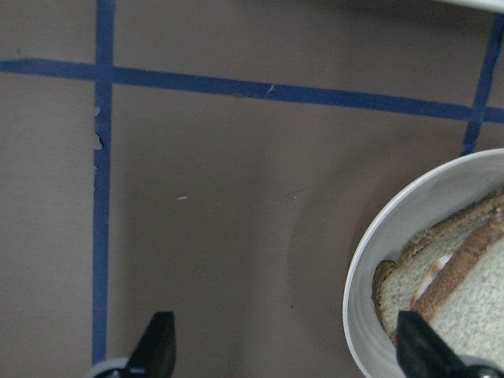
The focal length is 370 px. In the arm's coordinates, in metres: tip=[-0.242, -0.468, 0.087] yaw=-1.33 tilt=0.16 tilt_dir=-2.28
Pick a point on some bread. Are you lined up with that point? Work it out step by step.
Bread: pixel (445, 277)
Where the gripper would land: (259, 241)
Error right in the picture ≈ 0.113 m
Error up in the picture ≈ -0.015 m
Picture right, in the arm's axes = (cos(yaw), sin(yaw)) = (cos(-1.33), sin(-1.33)) = (0.238, -0.971)
Picture up, in the arm's axes = (-sin(yaw), cos(yaw)) = (0.971, 0.238)
Move = error right · picture right + error up · picture up = 0.113 · (0.238, -0.971) + (-0.015) · (0.971, 0.238) = (0.012, -0.113) m
Goal = tip + move = (-0.242, -0.468) + (0.012, -0.113) = (-0.230, -0.581) m
Length of the move = √(0.012² + (-0.113)²) = 0.114 m
Lined up (within 0.02 m)? 0.114 ≥ 0.02, so no
